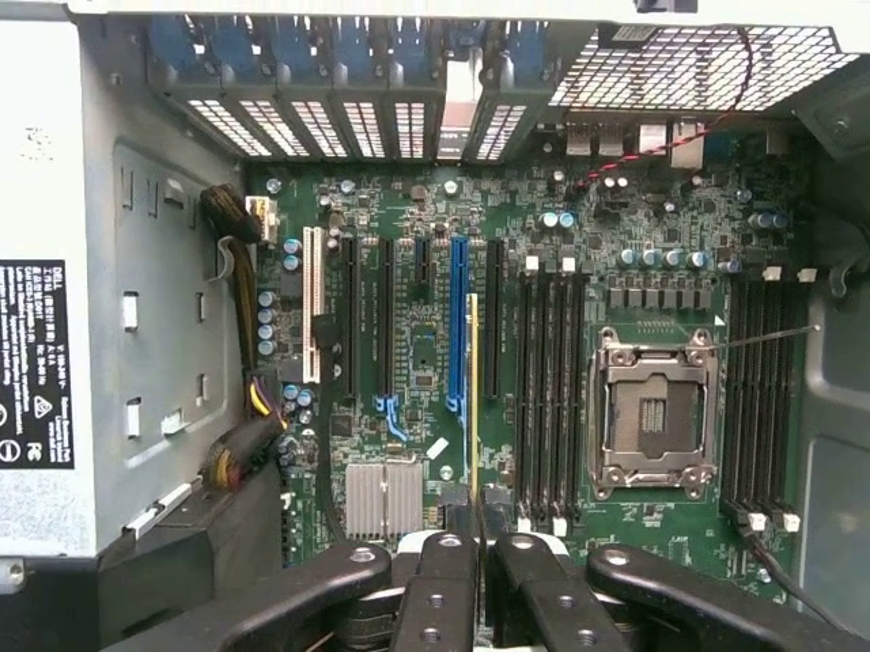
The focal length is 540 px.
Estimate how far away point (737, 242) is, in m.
0.31
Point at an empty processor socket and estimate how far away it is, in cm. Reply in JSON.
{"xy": [654, 408], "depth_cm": 31.4}
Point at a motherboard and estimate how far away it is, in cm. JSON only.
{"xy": [408, 243], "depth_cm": 30.7}
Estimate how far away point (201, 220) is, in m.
0.25
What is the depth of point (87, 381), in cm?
16.4
